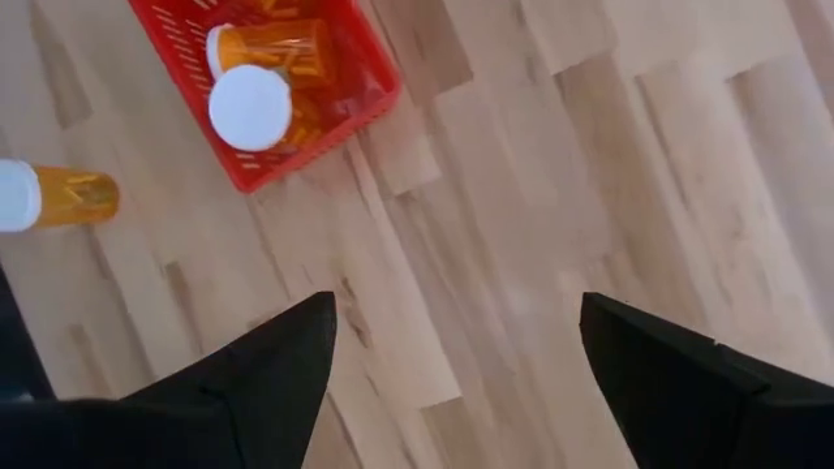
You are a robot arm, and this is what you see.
Of the pair the white cap at (250,99) and the translucent orange pill bottle at (50,196), the one farther out is the translucent orange pill bottle.
To fit around the white cap at (250,99), the fingers should spread 46mm.
